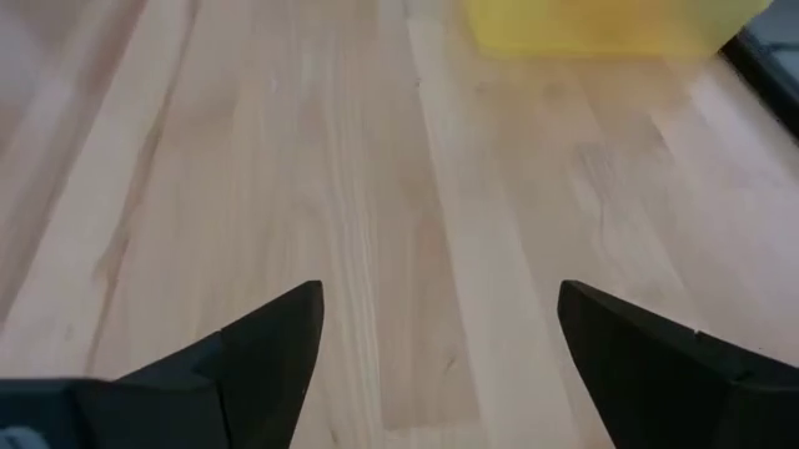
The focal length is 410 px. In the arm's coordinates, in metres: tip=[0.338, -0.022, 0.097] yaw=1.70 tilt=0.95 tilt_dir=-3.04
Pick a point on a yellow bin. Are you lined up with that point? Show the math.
Yellow bin: pixel (522, 26)
Spot straight below the gripper: (410, 388)
Offset right in the picture ≈ 0.093 m
Offset up in the picture ≈ 0.282 m
Picture right, in the arm's axes = (cos(yaw), sin(yaw)) = (cos(1.70), sin(1.70)) = (-0.129, 0.992)
Picture up, in the arm's axes = (-sin(yaw), cos(yaw)) = (-0.992, -0.129)
Move = offset right × picture right + offset up × picture up = 0.093 × (-0.129, 0.992) + 0.282 × (-0.992, -0.129) = (-0.292, 0.056) m
New position = tip + move = (0.338, -0.022) + (-0.292, 0.056) = (0.046, 0.034) m
Length of the move = √((-0.292)² + 0.056²) = 0.297 m
Lined up (within 0.02 m)? 0.297 ≥ 0.02, so no
